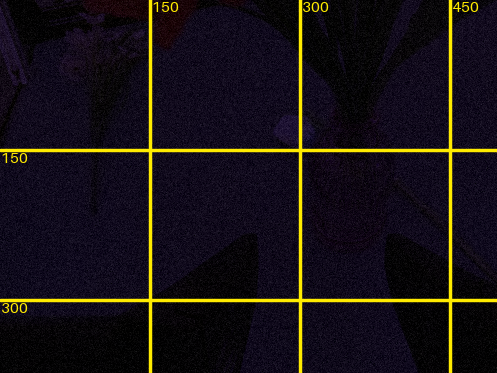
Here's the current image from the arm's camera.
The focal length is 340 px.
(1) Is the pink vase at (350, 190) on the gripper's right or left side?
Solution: right
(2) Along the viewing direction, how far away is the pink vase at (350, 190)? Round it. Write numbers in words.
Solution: twenty-two centimetres
